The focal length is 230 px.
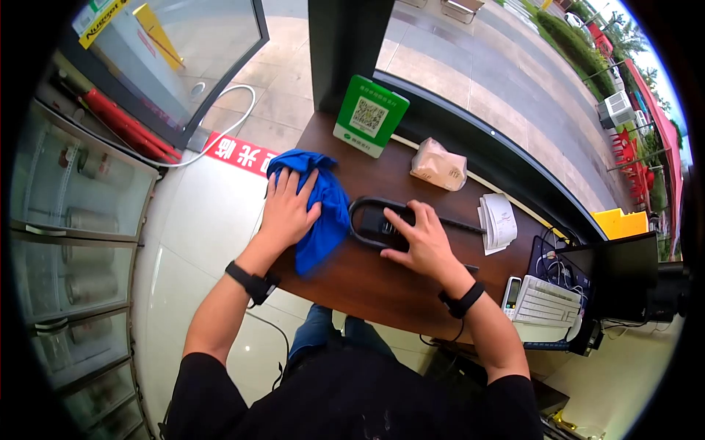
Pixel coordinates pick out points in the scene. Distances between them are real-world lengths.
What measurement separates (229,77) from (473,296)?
1.863 m

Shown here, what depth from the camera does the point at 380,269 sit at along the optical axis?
0.469 meters

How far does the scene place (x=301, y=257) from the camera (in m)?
0.423

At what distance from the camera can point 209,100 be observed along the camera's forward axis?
1207mm

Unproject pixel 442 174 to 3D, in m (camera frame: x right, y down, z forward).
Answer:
(0.182, -0.097, 0.433)

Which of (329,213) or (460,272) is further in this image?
(329,213)

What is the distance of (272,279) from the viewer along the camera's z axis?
0.389 metres

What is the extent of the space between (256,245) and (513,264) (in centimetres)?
60.8

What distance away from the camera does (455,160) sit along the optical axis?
426 mm

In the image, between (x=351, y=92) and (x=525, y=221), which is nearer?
(x=351, y=92)

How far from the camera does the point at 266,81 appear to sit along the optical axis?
1.466m

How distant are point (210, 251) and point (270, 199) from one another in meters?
1.642

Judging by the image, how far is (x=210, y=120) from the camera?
53.13 inches

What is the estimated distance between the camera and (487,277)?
477mm

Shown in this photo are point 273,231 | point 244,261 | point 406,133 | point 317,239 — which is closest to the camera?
point 244,261

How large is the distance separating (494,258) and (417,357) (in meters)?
1.248

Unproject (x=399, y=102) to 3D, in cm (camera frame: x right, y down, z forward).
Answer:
(7.9, -20.8, 34.9)

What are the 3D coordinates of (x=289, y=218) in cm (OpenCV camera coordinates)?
(-11.4, -0.7, 39.2)

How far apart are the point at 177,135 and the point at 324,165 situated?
1525mm

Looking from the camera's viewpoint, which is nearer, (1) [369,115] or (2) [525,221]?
(1) [369,115]

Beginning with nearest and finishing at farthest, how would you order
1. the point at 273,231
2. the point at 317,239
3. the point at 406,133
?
the point at 273,231 → the point at 317,239 → the point at 406,133

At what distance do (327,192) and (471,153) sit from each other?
0.360 m

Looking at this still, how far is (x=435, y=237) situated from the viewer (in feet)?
1.291
